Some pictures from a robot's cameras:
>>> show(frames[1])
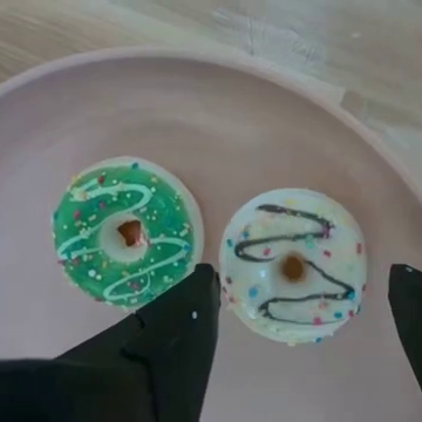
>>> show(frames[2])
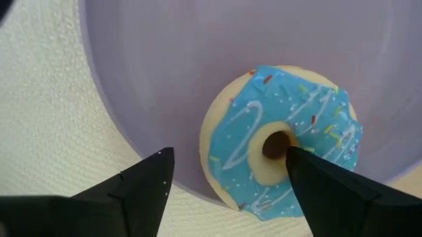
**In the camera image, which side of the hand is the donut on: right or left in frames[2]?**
right

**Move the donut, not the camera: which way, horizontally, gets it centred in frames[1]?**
left

